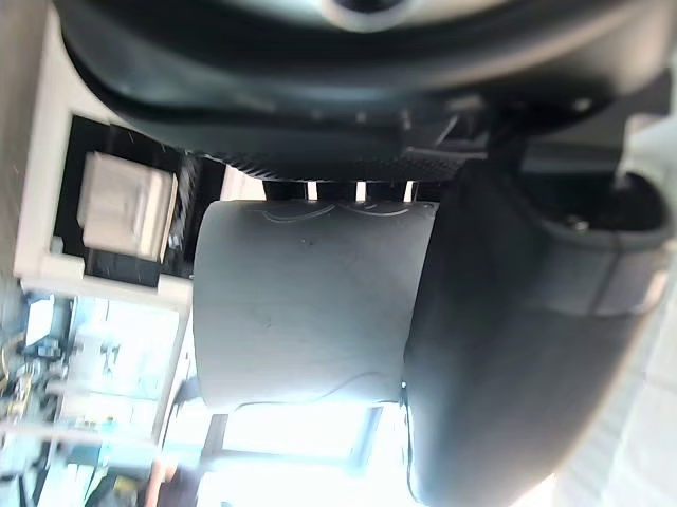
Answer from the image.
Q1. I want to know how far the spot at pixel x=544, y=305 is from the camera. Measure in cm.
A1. 4.3

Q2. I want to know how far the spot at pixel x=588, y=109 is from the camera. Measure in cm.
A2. 4.3

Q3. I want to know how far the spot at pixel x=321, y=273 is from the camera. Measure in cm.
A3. 7.9

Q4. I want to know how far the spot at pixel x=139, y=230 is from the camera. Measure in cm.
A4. 114.0

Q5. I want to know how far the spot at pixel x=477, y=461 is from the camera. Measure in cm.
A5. 6.1

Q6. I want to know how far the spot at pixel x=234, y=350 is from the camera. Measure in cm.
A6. 7.8

